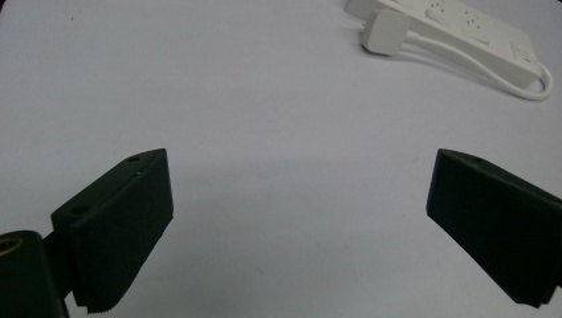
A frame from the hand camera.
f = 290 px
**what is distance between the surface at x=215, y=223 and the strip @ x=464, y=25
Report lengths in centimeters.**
33.2 centimeters

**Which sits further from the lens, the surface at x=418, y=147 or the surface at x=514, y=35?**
the surface at x=514, y=35

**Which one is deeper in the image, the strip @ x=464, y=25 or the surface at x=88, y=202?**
the strip @ x=464, y=25

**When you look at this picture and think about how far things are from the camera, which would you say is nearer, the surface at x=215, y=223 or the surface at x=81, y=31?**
the surface at x=215, y=223

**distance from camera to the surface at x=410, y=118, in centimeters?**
23.9 centimeters

